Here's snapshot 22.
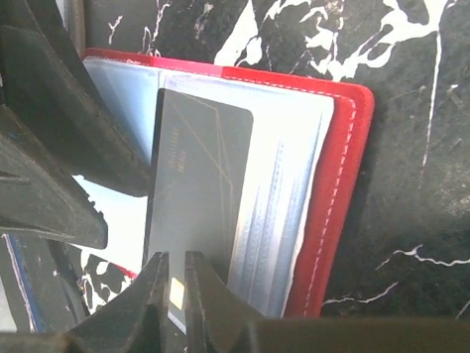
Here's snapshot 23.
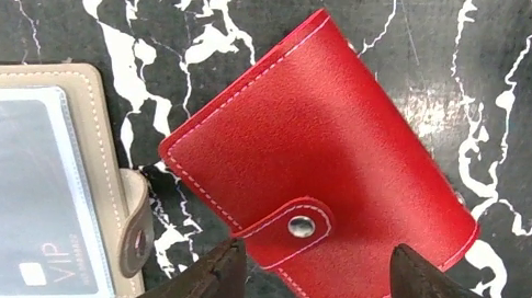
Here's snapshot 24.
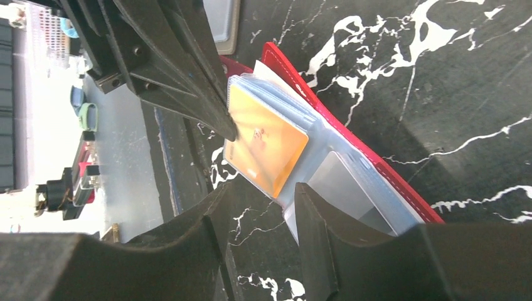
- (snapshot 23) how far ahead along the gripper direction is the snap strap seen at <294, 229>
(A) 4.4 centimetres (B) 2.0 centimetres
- (B)
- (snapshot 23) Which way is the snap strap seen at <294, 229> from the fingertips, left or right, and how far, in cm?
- Left 0.8 centimetres.
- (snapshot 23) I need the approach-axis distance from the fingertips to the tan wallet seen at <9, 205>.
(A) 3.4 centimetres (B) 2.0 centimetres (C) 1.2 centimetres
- (A)
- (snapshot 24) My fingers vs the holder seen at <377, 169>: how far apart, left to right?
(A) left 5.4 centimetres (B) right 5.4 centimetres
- (B)
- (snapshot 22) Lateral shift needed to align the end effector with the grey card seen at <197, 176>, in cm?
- Right 0.8 centimetres.
